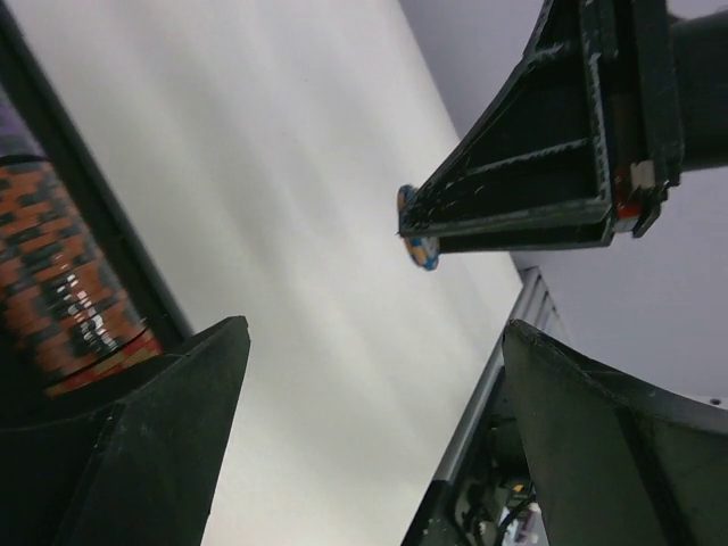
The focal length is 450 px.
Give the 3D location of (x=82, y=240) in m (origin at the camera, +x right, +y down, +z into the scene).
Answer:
(-0.097, -0.011, 0.149)

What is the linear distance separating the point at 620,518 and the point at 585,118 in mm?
138

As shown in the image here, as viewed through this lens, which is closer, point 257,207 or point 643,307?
point 257,207

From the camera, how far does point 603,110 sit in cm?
16.0

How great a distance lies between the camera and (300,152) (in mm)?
333

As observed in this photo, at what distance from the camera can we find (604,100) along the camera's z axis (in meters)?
0.160

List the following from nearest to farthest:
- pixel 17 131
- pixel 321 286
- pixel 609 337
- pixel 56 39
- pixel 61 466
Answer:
pixel 61 466 → pixel 17 131 → pixel 56 39 → pixel 321 286 → pixel 609 337

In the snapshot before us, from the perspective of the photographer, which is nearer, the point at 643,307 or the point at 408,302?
the point at 408,302

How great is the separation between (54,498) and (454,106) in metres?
0.634

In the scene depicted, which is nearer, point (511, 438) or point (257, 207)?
point (257, 207)

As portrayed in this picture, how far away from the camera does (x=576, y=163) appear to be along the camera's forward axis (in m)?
0.164

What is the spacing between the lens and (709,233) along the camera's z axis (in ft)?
1.755

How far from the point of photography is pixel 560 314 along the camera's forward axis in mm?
695

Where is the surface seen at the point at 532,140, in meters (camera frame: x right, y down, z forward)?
(0.063, -0.052, 0.172)

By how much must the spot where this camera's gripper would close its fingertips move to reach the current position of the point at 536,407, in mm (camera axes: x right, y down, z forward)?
(43, 16, -34)

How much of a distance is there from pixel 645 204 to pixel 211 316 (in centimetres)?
21.4

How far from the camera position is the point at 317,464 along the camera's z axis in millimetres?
282

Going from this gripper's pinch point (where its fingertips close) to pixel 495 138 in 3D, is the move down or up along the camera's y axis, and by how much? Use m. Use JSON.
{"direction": "up", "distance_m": 0.074}

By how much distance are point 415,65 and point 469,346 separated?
326 mm

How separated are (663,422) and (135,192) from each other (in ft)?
0.799

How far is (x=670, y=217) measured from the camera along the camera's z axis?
547 mm

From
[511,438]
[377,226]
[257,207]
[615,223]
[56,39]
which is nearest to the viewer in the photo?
[615,223]

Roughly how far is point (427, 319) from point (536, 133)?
0.263m

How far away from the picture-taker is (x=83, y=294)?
0.471 feet

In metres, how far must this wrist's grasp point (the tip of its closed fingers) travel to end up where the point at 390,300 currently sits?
0.230

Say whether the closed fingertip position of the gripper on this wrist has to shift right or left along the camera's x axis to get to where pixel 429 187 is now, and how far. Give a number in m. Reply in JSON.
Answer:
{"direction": "right", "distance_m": 0.024}

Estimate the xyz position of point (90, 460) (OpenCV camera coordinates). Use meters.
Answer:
(-0.043, 0.029, 0.068)
